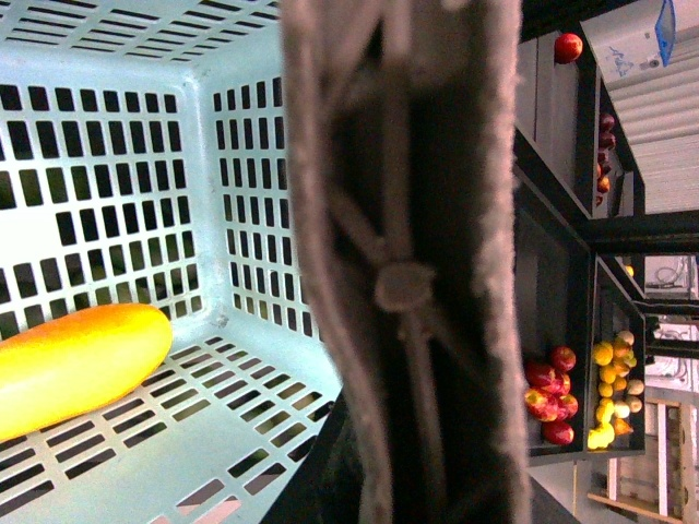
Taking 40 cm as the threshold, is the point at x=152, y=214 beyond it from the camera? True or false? false
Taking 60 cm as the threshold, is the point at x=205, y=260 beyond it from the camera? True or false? false
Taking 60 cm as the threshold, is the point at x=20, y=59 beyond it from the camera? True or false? false
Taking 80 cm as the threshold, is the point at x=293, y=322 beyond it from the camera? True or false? false
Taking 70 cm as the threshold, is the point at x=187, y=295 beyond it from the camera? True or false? false
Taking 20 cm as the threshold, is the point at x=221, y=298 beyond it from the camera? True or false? true
